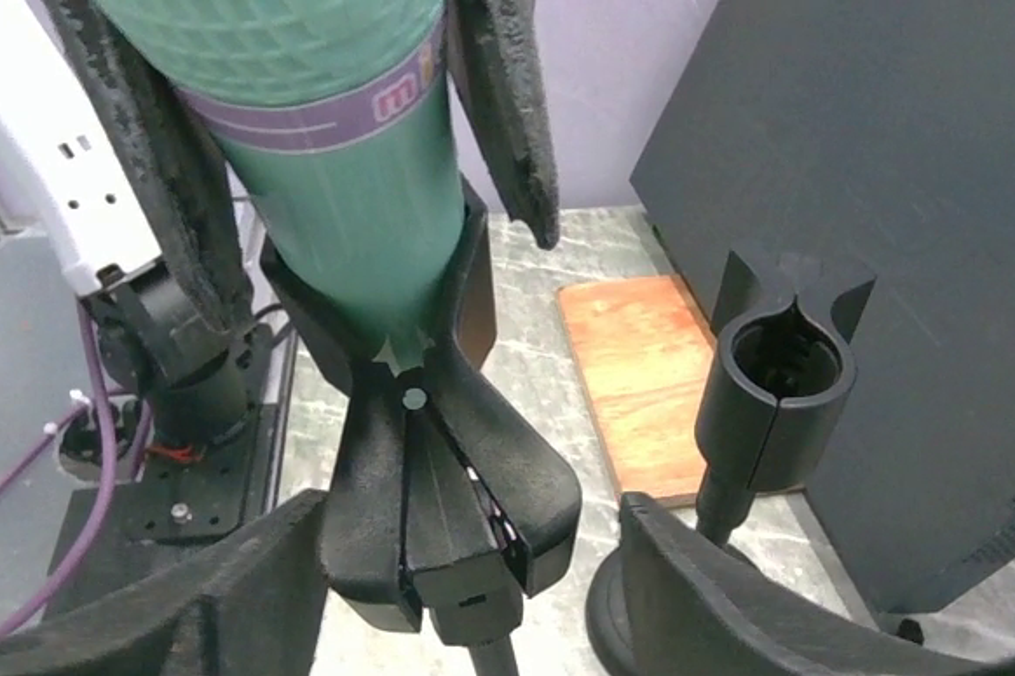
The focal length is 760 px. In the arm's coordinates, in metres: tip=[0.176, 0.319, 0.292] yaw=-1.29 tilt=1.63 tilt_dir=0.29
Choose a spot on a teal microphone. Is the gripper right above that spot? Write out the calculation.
Teal microphone: at (311, 77)
Spot straight below the gripper: (472, 509)
Error right in the image ≈ -0.016 m
Error up in the image ≈ -0.006 m, ignoring height (the point only appears above the landing spot because of the viewpoint)
Image right, in the arm's axes = (cos(yaw), sin(yaw)) = (cos(-1.29), sin(-1.29)) = (0.277, -0.961)
Image up, in the arm's axes = (-sin(yaw), cos(yaw)) = (0.961, 0.277)
Move = error right * image right + error up * image up = -0.016 * (0.277, -0.961) + (-0.006) * (0.961, 0.277) = (-0.010, 0.014) m
Goal = tip + move = (0.176, 0.319) + (-0.010, 0.014) = (0.166, 0.333) m
Distance to move = sqrt((-0.010)^2 + 0.014^2) = 0.017 m
Lined up (within 0.02 m)? 0.017 < 0.02, so yes
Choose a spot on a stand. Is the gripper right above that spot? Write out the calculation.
Stand: at (794, 297)
Spot straight below the gripper: (472, 509)
Error right in the image ≈ 0.106 m
Error up in the image ≈ 0.121 m
Image right, in the arm's axes = (cos(yaw), sin(yaw)) = (cos(-1.29), sin(-1.29)) = (0.277, -0.961)
Image up, in the arm's axes = (-sin(yaw), cos(yaw)) = (0.961, 0.277)
Move = error right * image right + error up * image up = 0.106 * (0.277, -0.961) + 0.121 * (0.961, 0.277) = (0.146, -0.068) m
Goal = tip + move = (0.176, 0.319) + (0.146, -0.068) = (0.322, 0.251) m
Distance to move = sqrt(0.146^2 + (-0.068)^2) = 0.161 m
Lined up (within 0.02 m)? 0.161 >= 0.02, so no
